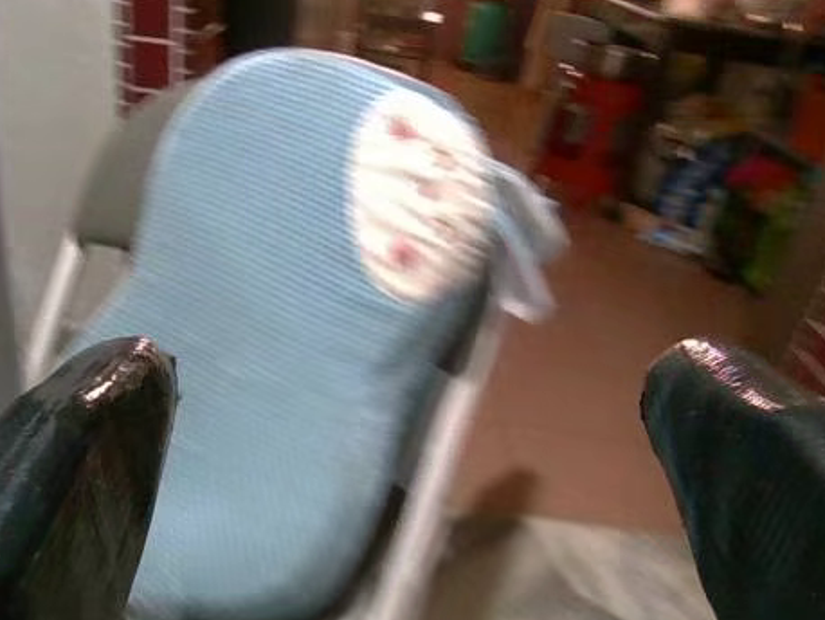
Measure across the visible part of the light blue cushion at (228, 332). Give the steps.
Physical size ~ 26.9 cm
Opposite edges: (121, 288), (414, 410)
Size in the image = sqrt((414 - 121)**2 + (410 - 288)**2) = 317 px
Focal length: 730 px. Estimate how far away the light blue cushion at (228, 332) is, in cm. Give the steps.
Depth = focal length * physical size / size in the image = 730 * 26.9 / 317 = 61.9 cm
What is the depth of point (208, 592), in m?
0.55
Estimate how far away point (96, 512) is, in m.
0.07
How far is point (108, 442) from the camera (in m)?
0.07
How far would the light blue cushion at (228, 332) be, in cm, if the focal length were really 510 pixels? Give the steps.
Depth = focal length * physical size / size in the image = 510 * 26.9 / 317 = 43.3 cm
